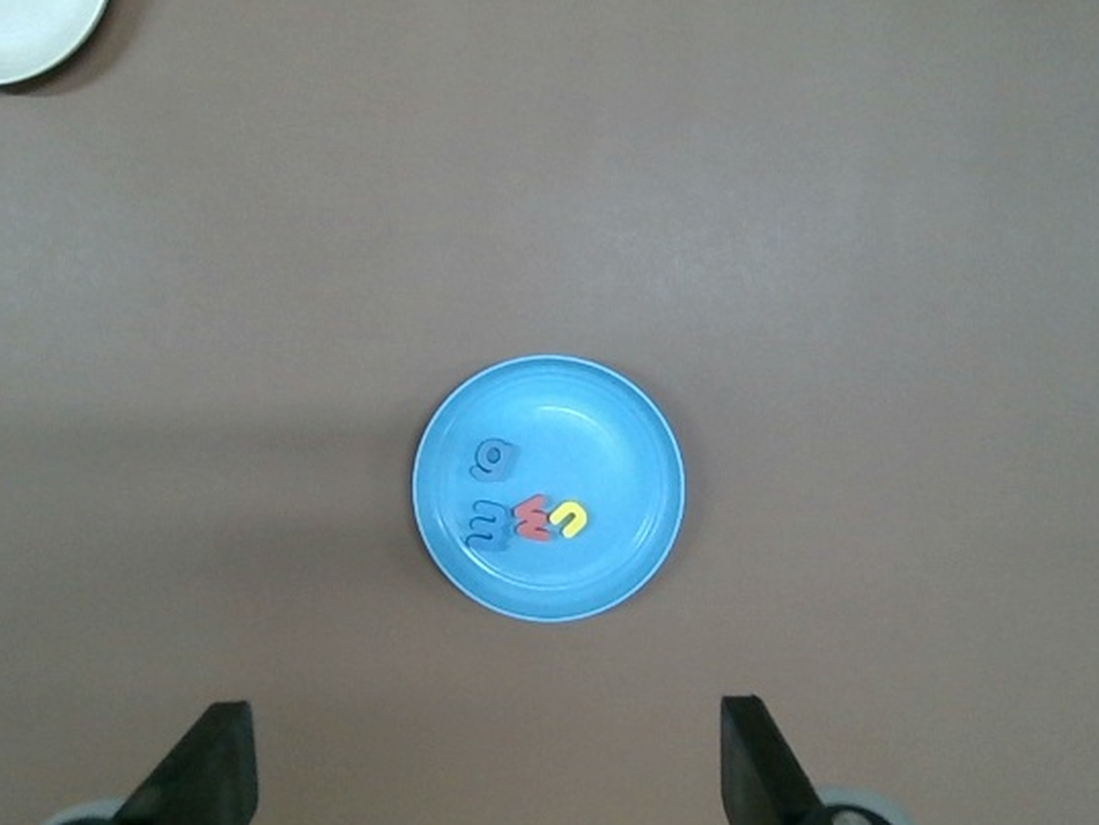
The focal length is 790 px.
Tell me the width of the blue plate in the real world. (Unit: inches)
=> 7.7 inches
